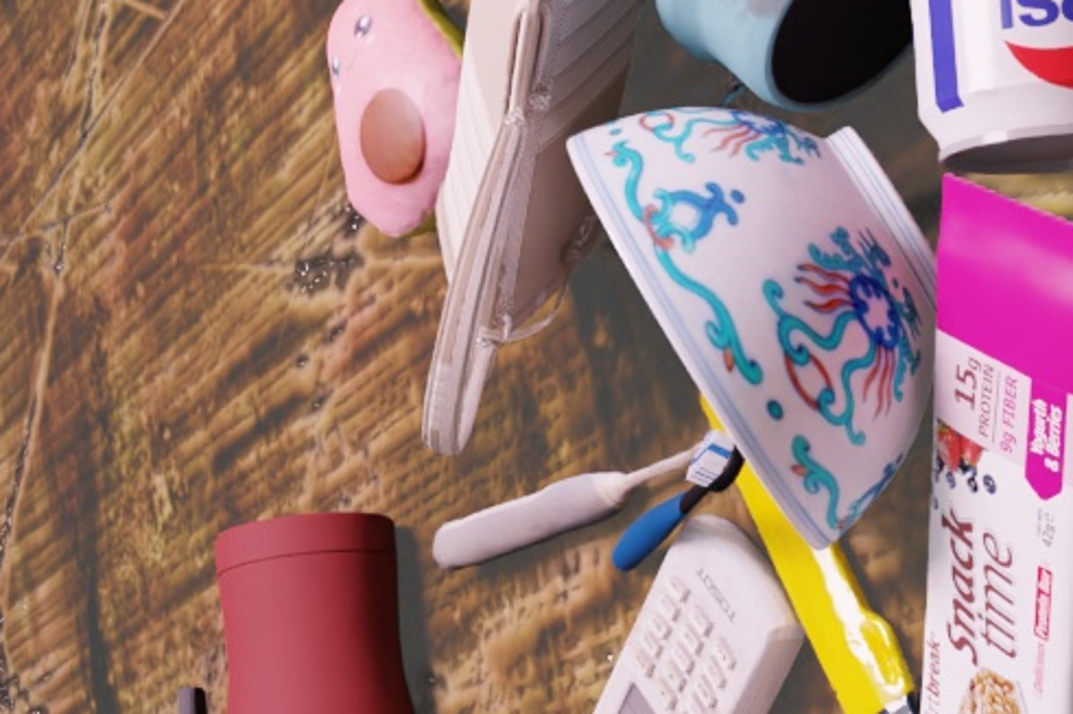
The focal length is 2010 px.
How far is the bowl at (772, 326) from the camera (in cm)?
60.1
